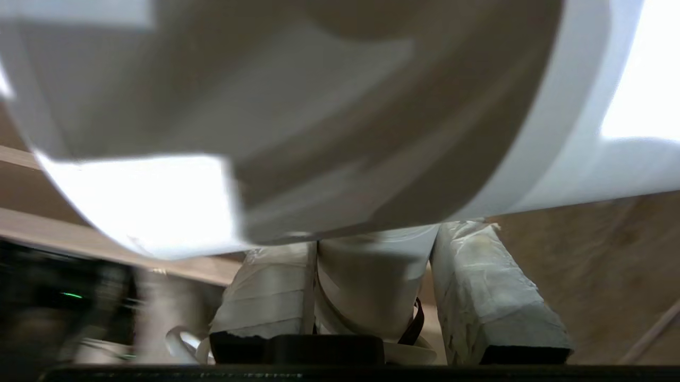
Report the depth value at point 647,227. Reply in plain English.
Roughly 24.8 cm from the viewpoint.
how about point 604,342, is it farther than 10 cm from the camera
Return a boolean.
true
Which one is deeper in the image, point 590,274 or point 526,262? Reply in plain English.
Point 526,262 is farther.
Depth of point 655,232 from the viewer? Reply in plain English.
24.2 cm or so.
